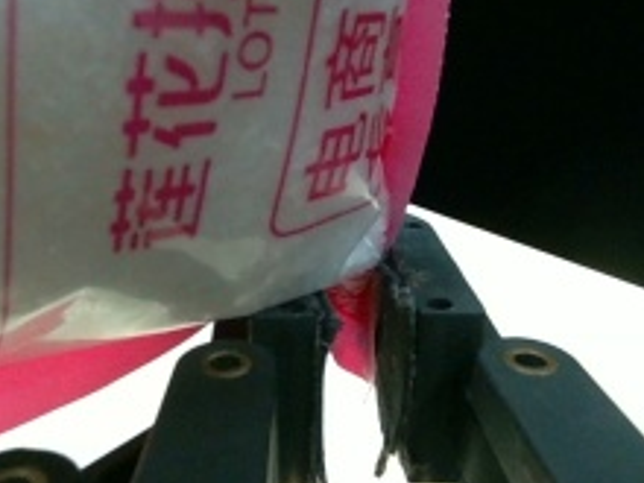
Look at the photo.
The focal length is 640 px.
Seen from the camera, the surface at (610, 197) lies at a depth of 0.337 m.
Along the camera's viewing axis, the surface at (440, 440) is 0.082 m out.
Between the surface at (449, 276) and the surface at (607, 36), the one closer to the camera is the surface at (449, 276).
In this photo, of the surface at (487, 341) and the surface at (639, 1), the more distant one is the surface at (639, 1).
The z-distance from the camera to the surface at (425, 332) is 0.077 m.
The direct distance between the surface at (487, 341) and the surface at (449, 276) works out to 0.012 m.
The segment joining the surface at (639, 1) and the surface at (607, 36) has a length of 0.020 m.
